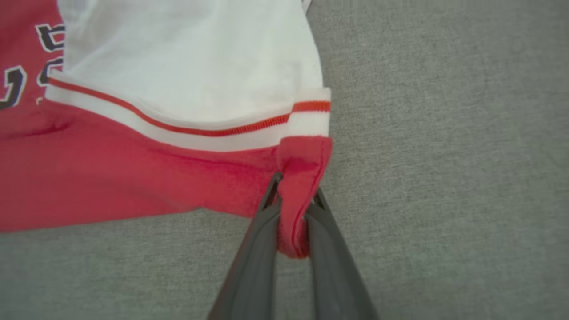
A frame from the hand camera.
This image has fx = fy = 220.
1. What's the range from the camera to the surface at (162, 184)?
Close to 110 mm.
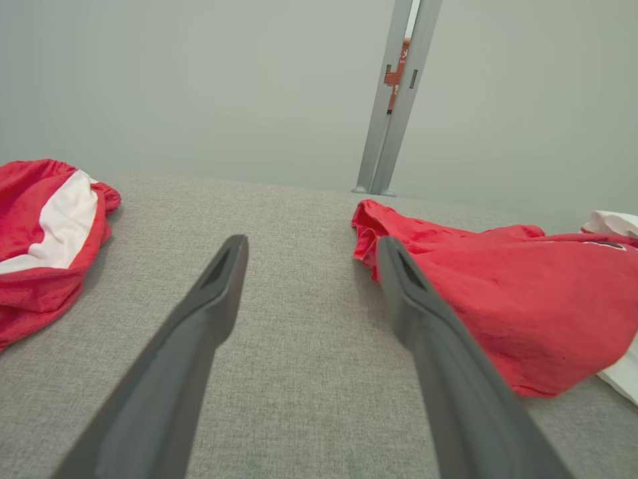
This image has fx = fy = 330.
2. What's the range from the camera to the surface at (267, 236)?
Close to 310 mm.
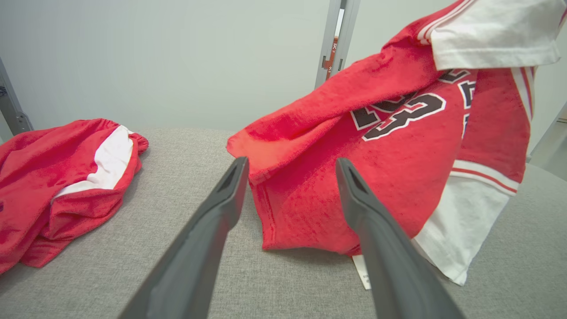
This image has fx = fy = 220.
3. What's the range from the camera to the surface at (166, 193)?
Close to 263 mm.
